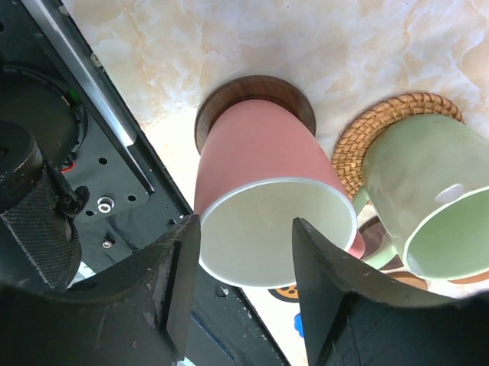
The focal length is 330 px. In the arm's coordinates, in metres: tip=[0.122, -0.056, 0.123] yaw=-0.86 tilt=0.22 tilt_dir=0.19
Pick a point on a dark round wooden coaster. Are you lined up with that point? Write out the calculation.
Dark round wooden coaster: at (254, 86)
Where the gripper would land: (226, 115)
Error right in the image ~ 0.019 m
Error up in the image ~ 0.021 m
Image right, in the arm's axes = (cos(yaw), sin(yaw)) = (cos(-0.86), sin(-0.86)) = (0.652, -0.758)
Image up, in the arm's axes = (-sin(yaw), cos(yaw)) = (0.758, 0.652)
Move = error right * image right + error up * image up = 0.019 * (0.652, -0.758) + 0.021 * (0.758, 0.652) = (0.028, -0.001) m
Goal = tip + move = (0.122, -0.056) + (0.028, -0.001) = (0.150, -0.057) m
Length of the move = sqrt(0.028**2 + (-0.001)**2) = 0.028 m
Lined up (within 0.02 m)? 0.028 >= 0.02, so no
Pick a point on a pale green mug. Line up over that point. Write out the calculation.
Pale green mug: at (466, 210)
Where the gripper would land: (226, 115)
Error right in the image ~ 0.170 m
Error up in the image ~ -0.058 m
Image right, in the arm's axes = (cos(yaw), sin(yaw)) = (cos(-0.86), sin(-0.86)) = (0.652, -0.758)
Image up, in the arm's axes = (-sin(yaw), cos(yaw)) = (0.758, 0.652)
Move = error right * image right + error up * image up = 0.170 * (0.652, -0.758) + (-0.058) * (0.758, 0.652) = (0.067, -0.167) m
Goal = tip + move = (0.122, -0.056) + (0.067, -0.167) = (0.189, -0.223) m
Length of the move = sqrt(0.067**2 + (-0.167)**2) = 0.180 m
Lined up before moving (within 0.02 m)? 0.180 >= 0.02, so no
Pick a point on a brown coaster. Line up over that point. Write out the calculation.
Brown coaster: at (410, 105)
Where the gripper would land: (226, 115)
Error right in the image ~ 0.133 m
Error up in the image ~ 0.003 m
Image right, in the arm's axes = (cos(yaw), sin(yaw)) = (cos(-0.86), sin(-0.86)) = (0.652, -0.758)
Image up, in the arm's axes = (-sin(yaw), cos(yaw)) = (0.758, 0.652)
Move = error right * image right + error up * image up = 0.133 * (0.652, -0.758) + 0.003 * (0.758, 0.652) = (0.089, -0.099) m
Goal = tip + move = (0.122, -0.056) + (0.089, -0.099) = (0.211, -0.155) m
Length of the move = sqrt(0.089**2 + (-0.099)**2) = 0.133 m
Lined up before moving (within 0.02 m)? 0.133 >= 0.02, so no
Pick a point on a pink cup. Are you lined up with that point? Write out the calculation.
Pink cup: at (265, 134)
Where the gripper would land: (226, 115)
Error right in the image ~ 0.015 m
Error up in the image ~ 0.021 m (as if seen from straight overhead; perspective puts the point's pixel below the landing spot)
Image right, in the arm's axes = (cos(yaw), sin(yaw)) = (cos(-0.86), sin(-0.86)) = (0.652, -0.758)
Image up, in the arm's axes = (-sin(yaw), cos(yaw)) = (0.758, 0.652)
Move = error right * image right + error up * image up = 0.015 * (0.652, -0.758) + 0.021 * (0.758, 0.652) = (0.026, 0.002) m
Goal = tip + move = (0.122, -0.056) + (0.026, 0.002) = (0.148, -0.054) m
Length of the move = sqrt(0.026**2 + 0.002**2) = 0.026 m
Lined up (within 0.02 m)? 0.026 >= 0.02, so no
